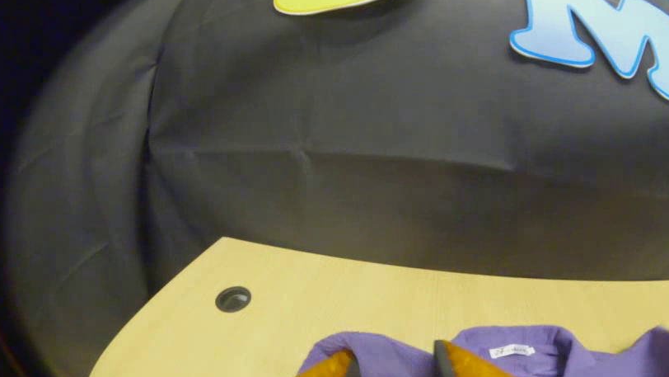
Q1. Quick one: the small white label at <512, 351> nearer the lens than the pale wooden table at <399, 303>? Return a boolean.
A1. True

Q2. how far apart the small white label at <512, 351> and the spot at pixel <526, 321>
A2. 7.1 cm

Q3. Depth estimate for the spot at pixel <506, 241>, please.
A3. 33.4 cm

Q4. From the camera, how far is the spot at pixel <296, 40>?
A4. 38.6 cm

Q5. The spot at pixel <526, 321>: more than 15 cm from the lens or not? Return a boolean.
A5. True

